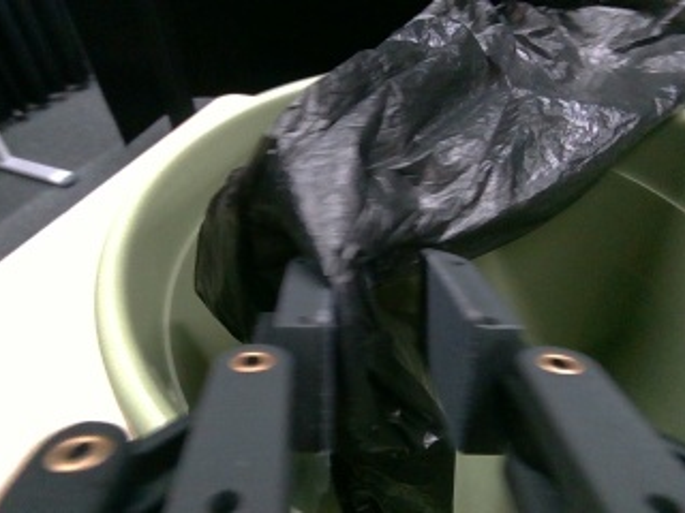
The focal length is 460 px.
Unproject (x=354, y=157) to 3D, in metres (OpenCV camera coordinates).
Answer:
(0.003, -0.024, 0.114)

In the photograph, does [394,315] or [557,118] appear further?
[557,118]

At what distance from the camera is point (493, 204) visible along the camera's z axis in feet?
0.376

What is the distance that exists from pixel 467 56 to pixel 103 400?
308 millimetres

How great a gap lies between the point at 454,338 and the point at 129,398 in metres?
0.058

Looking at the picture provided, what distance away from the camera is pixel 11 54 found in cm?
198.8

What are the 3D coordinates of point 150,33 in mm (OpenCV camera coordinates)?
(-604, -706, 1441)

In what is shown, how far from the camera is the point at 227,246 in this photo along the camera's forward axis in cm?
12.6

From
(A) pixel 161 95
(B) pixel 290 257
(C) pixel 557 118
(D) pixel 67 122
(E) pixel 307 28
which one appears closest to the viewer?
(B) pixel 290 257

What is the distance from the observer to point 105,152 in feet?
6.035

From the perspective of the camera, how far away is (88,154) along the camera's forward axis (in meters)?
1.826

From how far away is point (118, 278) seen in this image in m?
0.122

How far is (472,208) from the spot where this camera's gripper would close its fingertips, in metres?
0.029

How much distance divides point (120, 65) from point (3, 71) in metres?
0.978

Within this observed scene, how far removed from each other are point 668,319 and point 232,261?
0.175 metres

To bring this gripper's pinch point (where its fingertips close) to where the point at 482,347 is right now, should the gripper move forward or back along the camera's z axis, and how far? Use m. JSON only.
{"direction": "back", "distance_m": 0.038}

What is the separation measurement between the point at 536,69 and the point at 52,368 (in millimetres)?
361

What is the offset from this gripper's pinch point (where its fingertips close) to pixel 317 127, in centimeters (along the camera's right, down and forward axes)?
(-1.6, -4.3, 1.7)

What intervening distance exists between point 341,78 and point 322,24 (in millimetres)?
1292

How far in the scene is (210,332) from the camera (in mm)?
169

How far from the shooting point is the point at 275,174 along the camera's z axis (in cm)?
11.1

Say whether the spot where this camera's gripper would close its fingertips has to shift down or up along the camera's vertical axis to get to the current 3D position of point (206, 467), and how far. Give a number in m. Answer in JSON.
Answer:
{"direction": "down", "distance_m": 0.017}

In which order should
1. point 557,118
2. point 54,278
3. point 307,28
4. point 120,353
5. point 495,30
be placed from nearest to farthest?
point 120,353
point 557,118
point 495,30
point 54,278
point 307,28

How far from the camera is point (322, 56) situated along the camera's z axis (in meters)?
1.359

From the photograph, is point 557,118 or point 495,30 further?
point 495,30

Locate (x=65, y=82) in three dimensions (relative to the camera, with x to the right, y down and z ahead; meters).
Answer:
(-1.371, -0.863, 2.248)

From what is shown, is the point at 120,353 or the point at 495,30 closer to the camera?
the point at 120,353
